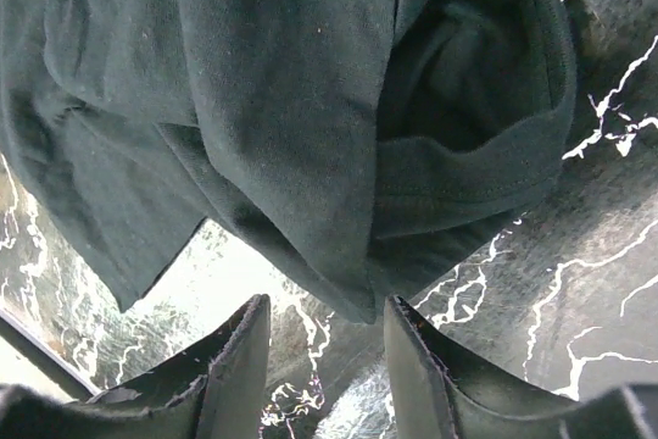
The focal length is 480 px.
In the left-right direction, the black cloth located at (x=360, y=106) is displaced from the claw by 0.01 m right.
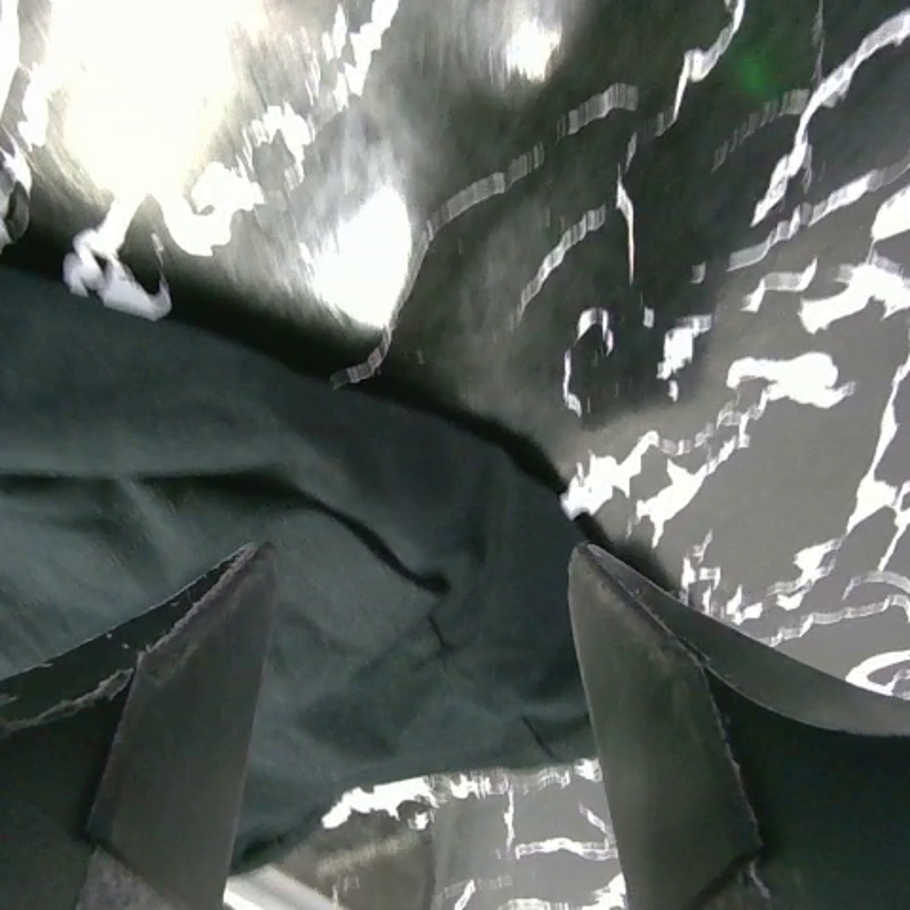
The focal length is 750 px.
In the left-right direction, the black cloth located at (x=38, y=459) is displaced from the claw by 0.09 m left.
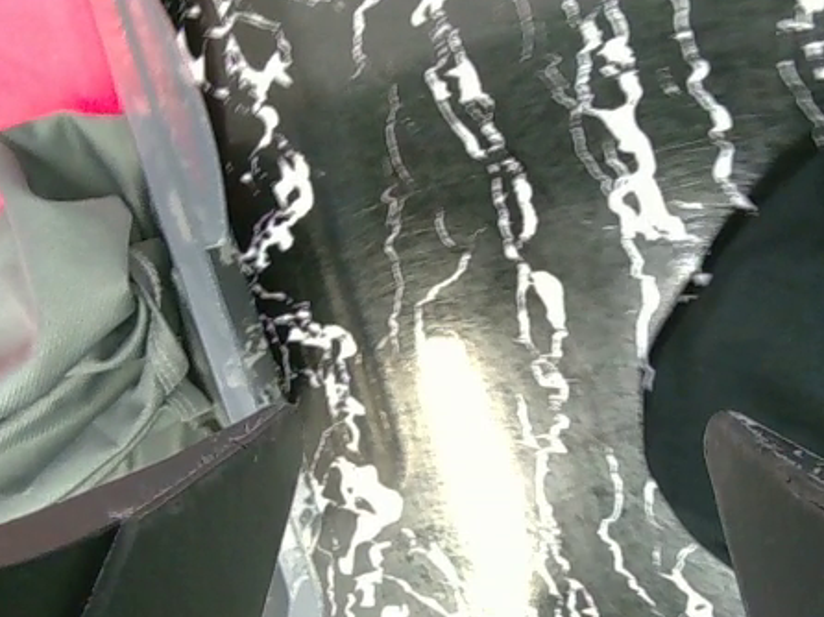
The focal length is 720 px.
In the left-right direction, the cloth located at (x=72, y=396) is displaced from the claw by 0.16 m left.
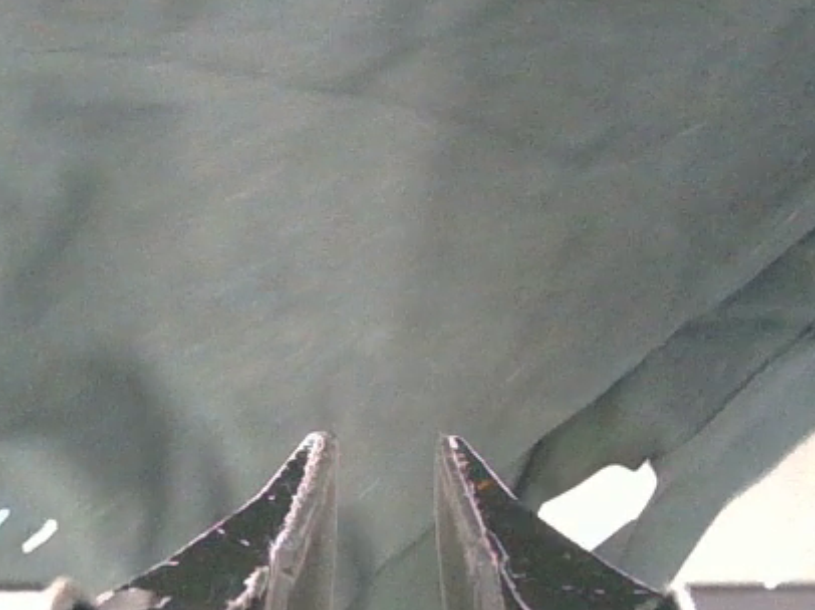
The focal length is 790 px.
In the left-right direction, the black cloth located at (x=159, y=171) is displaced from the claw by 0.07 m left.
